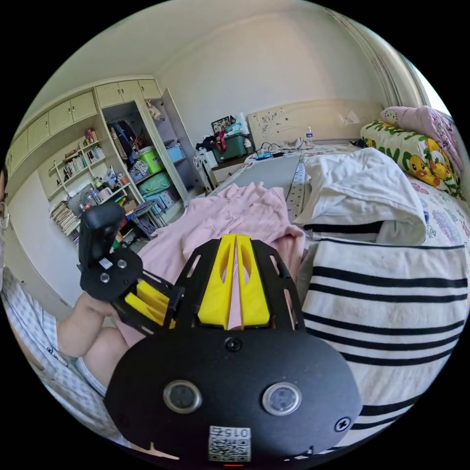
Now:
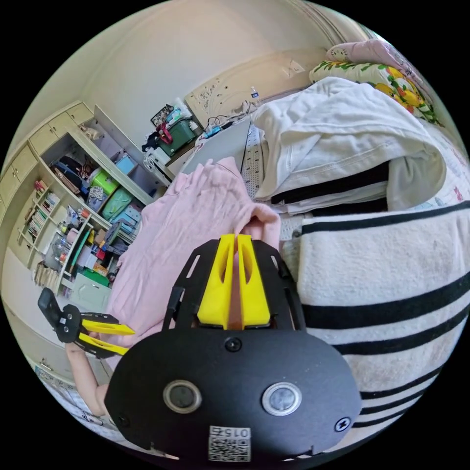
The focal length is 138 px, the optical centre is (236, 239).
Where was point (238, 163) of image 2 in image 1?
[285, 194]
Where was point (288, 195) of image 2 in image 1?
[315, 226]
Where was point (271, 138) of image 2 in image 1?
[315, 187]
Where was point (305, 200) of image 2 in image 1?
[324, 233]
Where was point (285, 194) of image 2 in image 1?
[314, 225]
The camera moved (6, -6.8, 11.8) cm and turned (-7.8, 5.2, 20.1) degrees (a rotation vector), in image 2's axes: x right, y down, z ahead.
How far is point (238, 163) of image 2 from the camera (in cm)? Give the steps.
Same point in image 1: (285, 194)
Lens distortion: too large to triangulate
Estimated depth ≈ 44.9 cm
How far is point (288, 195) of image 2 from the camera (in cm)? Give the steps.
Same point in image 1: (315, 226)
Lens distortion: too large to triangulate
Estimated depth ≈ 21.2 cm
